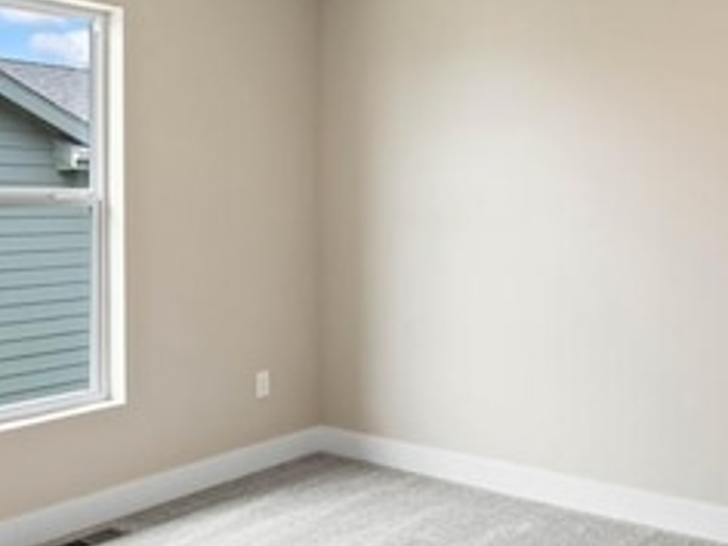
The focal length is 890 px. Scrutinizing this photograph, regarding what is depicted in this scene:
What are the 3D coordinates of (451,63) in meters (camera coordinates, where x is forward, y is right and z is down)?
(4.20, 0.43, -1.01)

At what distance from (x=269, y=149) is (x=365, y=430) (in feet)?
4.95

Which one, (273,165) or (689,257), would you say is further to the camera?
(273,165)

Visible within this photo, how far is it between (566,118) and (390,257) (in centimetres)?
120

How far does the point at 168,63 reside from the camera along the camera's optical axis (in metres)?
4.05

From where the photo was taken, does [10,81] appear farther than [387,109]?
No

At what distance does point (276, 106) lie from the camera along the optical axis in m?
4.55

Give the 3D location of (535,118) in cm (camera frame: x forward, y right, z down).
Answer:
(392, 78, -70)

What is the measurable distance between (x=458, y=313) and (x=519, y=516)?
979mm

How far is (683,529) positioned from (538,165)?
1.64 metres

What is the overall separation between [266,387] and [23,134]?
1656 millimetres

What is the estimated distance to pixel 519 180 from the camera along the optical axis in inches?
158

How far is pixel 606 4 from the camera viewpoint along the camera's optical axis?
363 cm

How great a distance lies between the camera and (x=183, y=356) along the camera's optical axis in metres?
4.23

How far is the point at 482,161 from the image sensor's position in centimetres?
415

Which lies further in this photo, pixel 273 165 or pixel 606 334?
pixel 273 165

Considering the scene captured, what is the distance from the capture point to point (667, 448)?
3.59 meters

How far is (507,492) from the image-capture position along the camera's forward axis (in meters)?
4.12

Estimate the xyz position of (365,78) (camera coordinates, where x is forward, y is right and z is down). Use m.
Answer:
(4.56, 0.02, -1.00)

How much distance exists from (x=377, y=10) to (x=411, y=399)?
1956 mm

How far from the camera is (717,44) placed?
3308 mm
